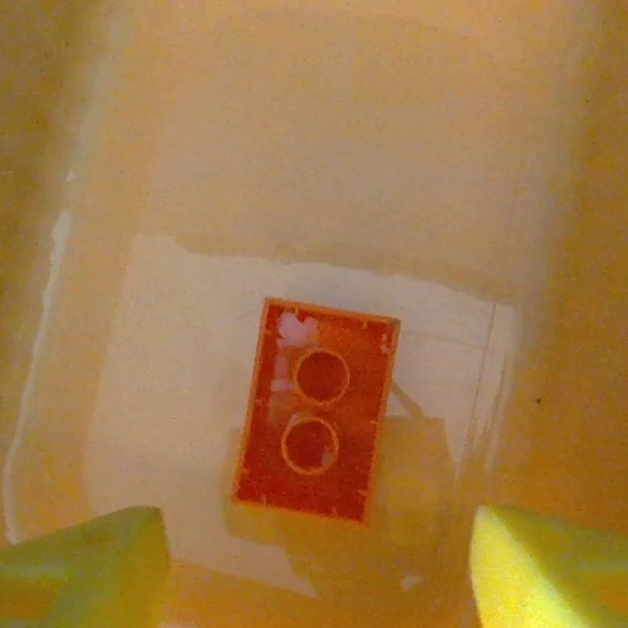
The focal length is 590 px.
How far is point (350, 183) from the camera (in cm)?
16.1
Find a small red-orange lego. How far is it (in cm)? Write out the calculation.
Position in the image: (323, 369)
Edges: (299, 511), (333, 309)
Apparent span = sqrt((333 - 299)**2 + (511 - 309)**2) = 205 px
True span ~ 4.6 cm
Depth = focal length * true span / apparent span = 590 * 4.6 / 205 = 13.2 cm
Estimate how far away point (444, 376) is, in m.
0.15
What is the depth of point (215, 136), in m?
0.16
